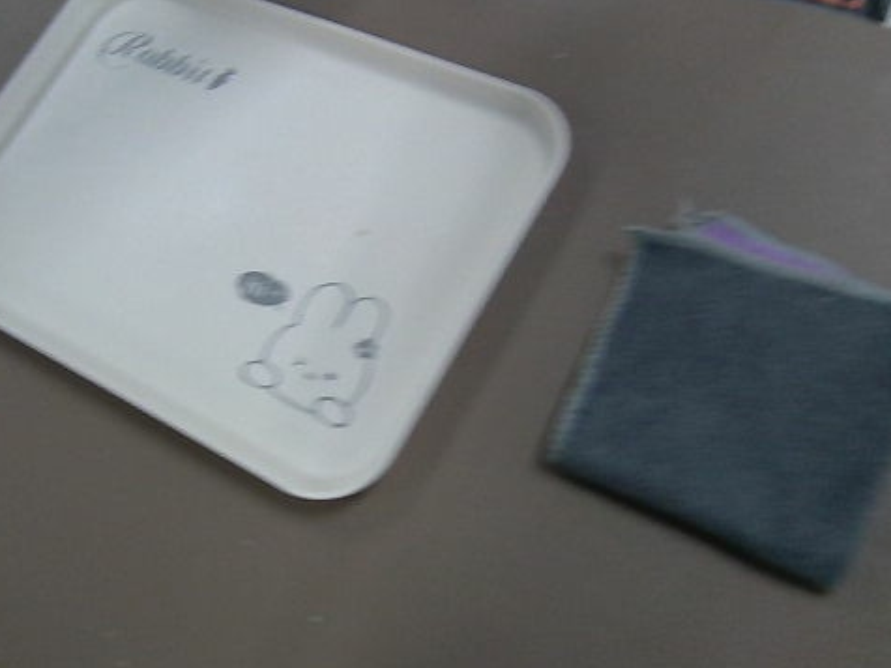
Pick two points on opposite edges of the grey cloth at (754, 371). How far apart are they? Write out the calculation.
Physical size ≈ 12.1 cm
Opposite edges: (693, 527), (797, 266)
Size in the image = √((797 - 693)² + (527 - 266)²) = 281 px
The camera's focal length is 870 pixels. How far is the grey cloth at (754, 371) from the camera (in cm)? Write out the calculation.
Depth = focal length × physical size / size in the image = 870 × 12.1 / 281 = 37.5 cm
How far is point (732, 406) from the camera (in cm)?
35.3
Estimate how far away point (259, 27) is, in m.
0.479
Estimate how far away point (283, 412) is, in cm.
40.2
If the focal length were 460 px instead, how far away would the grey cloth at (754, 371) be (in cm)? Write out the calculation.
Depth = focal length × physical size / size in the image = 460 × 12.1 / 281 = 19.8 cm
